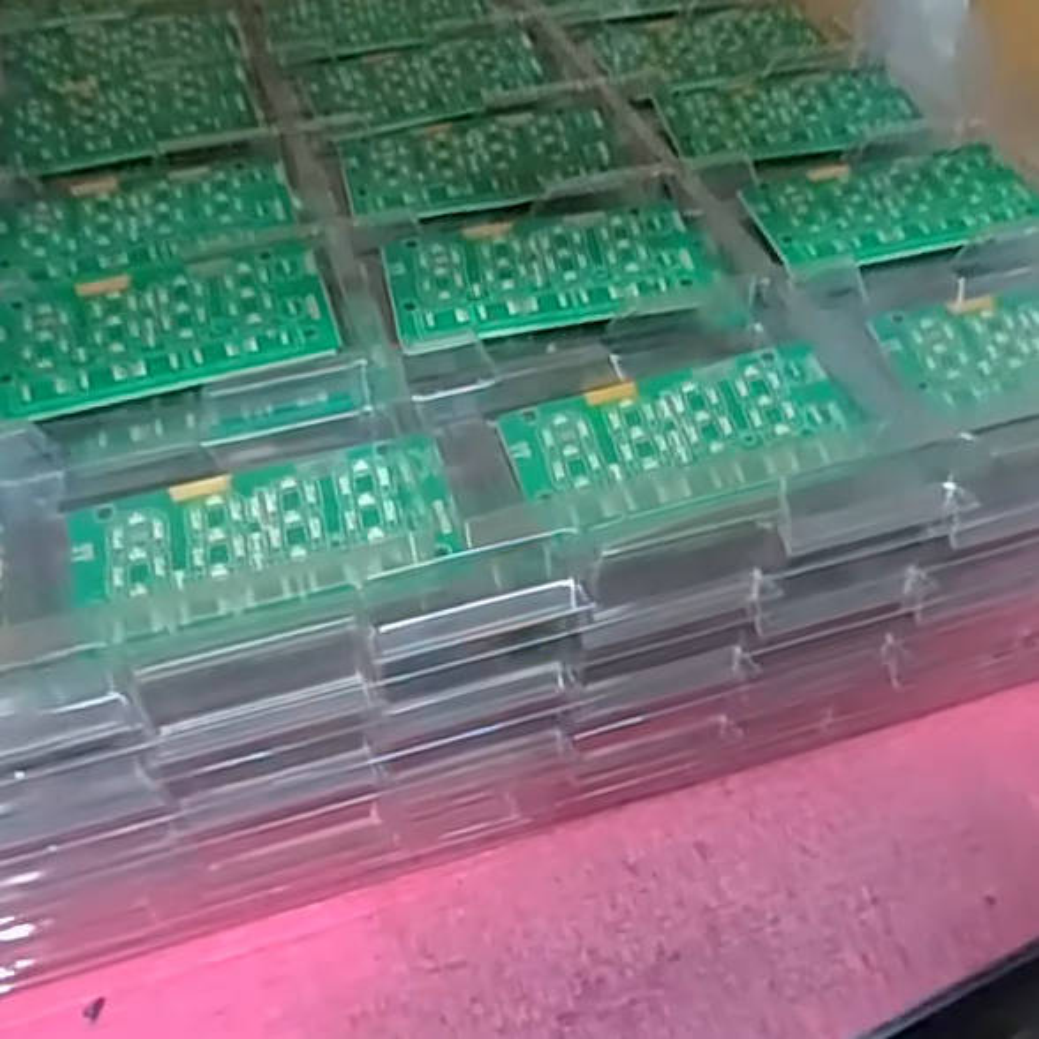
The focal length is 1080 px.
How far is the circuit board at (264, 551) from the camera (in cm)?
26.9
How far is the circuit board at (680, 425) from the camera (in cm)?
29.4
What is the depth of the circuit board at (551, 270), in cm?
32.8
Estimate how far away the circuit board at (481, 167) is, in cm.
37.3
